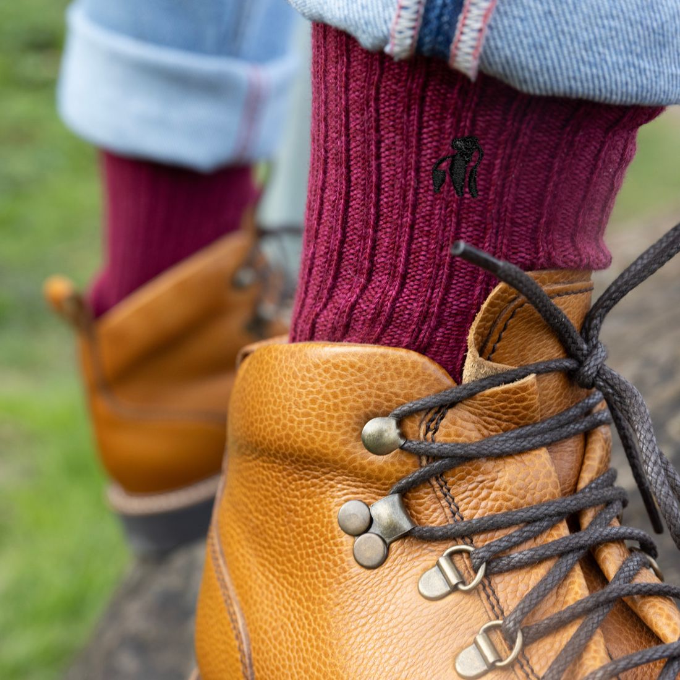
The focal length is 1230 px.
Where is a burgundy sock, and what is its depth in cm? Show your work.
Pixel: (418, 224)
Edges: (304, 245), (658, 112)
Span in pixels = √((658 − 304)² + (245 − 112)²) = 378 px
Actual span ≈ 10.7 cm
Distance = focal length × actual span / span in pixels = 1230 × 10.7 / 378 = 34.8 cm
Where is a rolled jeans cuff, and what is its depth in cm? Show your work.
Pixel: (171, 99)
Edges: (61, 76), (284, 122)
Span in pixels = √((284 − 61)² + (122 − 76)²) = 228 px
Actual span ≈ 9.9 cm
Distance = focal length × actual span / span in pixels = 1230 × 9.9 / 228 = 53.4 cm
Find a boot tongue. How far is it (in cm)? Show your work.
Pixel: (530, 345)
Edges: (532, 274), (565, 494)
Span in pixels = √((565 − 532)² + (494 − 274)²) = 222 px
Actual span ≈ 6.3 cm
Distance = focal length × actual span / span in pixels = 1230 × 6.3 / 222 = 34.9 cm
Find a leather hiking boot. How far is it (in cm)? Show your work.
Pixel: (168, 381)
Edges: (135, 548), (250, 216)
Span in pixels = √((250 − 135)² + (548 − 216)²) = 351 px
Actual span ≈ 16.2 cm
Distance = focal length × actual span / span in pixels = 1230 × 16.2 / 351 = 56.8 cm
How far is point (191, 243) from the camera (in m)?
0.570
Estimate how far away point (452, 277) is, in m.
0.354
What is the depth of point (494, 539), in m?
0.340
